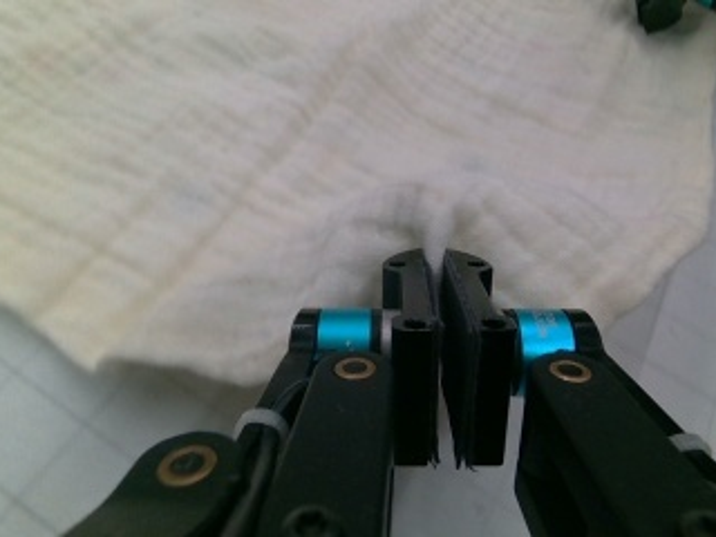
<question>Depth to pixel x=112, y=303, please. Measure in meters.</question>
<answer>0.128 m.</answer>
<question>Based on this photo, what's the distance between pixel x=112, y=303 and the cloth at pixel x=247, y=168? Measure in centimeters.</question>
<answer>6.6 cm.</answer>
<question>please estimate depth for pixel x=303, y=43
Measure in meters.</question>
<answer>0.200 m.</answer>
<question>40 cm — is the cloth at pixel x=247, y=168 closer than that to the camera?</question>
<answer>Yes.</answer>
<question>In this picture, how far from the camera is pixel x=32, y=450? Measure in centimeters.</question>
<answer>12.1 cm.</answer>
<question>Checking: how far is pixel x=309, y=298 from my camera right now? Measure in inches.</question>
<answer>5.4 in.</answer>
